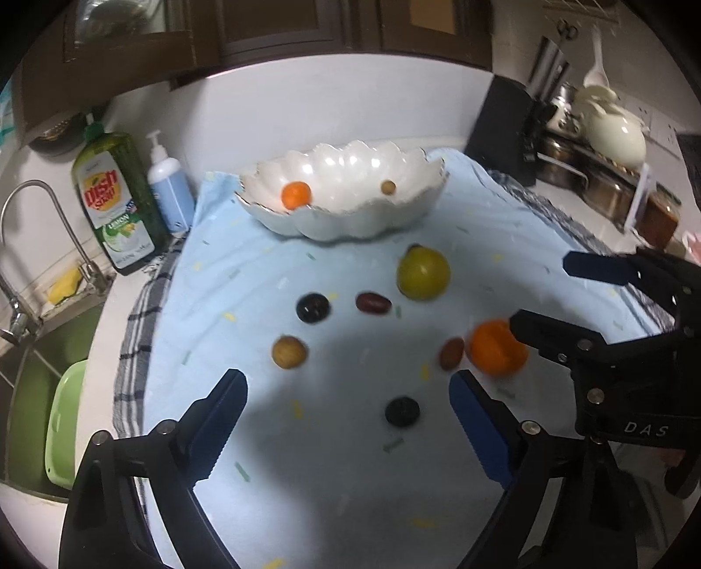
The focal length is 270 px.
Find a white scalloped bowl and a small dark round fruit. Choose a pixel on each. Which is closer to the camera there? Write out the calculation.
White scalloped bowl: pixel (344, 178), depth: about 43.0 cm
Small dark round fruit: pixel (312, 307), depth: about 22.0 cm
Compare the depths: 22.0 < 43.0
Closer to the camera: small dark round fruit
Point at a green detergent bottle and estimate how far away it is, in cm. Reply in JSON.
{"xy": [125, 244], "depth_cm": 29.5}
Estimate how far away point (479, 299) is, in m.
0.232
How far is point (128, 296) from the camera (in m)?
0.287
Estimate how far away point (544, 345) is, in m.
0.100
